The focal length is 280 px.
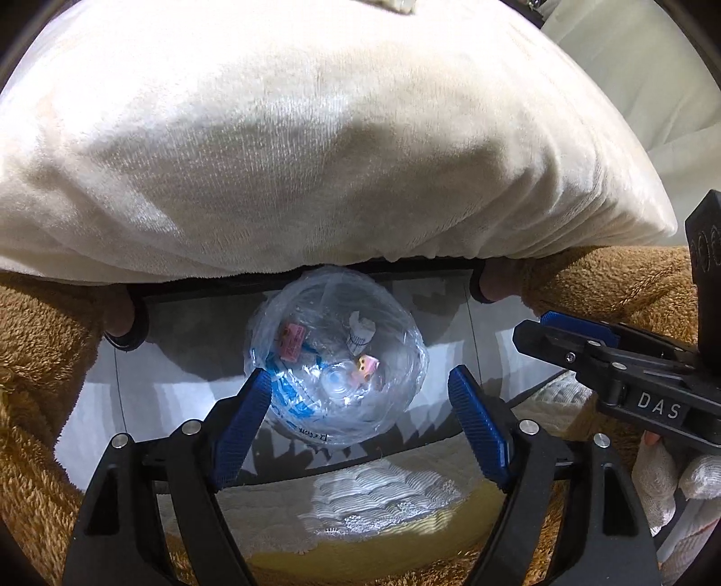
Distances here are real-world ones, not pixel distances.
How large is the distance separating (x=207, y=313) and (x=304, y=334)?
189mm

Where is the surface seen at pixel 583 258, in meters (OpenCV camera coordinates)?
(0.285, -0.055, 0.271)

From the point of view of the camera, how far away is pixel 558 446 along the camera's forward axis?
0.061 metres

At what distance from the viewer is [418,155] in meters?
0.109

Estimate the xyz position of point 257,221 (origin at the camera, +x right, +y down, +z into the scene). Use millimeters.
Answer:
(-53, -40, 129)

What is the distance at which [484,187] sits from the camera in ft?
0.440

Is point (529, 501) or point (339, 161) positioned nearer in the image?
point (529, 501)

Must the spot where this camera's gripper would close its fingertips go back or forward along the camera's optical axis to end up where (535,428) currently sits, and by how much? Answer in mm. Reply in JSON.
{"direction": "back", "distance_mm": 61}

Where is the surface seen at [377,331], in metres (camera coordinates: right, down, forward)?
(0.026, 0.052, 0.469)

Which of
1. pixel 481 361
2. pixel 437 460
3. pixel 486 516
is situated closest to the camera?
pixel 486 516

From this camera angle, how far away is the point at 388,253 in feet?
0.670

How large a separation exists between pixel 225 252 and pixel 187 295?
1.256ft

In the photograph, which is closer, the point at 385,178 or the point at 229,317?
the point at 385,178

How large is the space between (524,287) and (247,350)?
0.426 meters

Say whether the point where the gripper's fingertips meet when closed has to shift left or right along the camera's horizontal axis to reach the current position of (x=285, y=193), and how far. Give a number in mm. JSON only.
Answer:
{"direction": "left", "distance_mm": 34}

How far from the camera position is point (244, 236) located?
137mm

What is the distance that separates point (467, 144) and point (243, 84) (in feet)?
0.328

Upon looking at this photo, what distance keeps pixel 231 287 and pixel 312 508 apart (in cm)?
37.9

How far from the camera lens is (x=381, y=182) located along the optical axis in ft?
0.397

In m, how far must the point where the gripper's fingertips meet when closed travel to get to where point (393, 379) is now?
0.333

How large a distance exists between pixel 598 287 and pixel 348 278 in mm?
341

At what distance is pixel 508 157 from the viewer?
0.386 ft

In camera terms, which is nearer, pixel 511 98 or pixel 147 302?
pixel 511 98

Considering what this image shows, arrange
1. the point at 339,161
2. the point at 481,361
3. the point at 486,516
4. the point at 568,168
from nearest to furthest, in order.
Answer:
the point at 339,161 → the point at 568,168 → the point at 486,516 → the point at 481,361

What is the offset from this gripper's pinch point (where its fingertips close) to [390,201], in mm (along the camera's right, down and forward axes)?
(15, -86, 5)

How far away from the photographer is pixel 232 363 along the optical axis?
46.1cm

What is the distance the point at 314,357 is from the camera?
48.5 cm
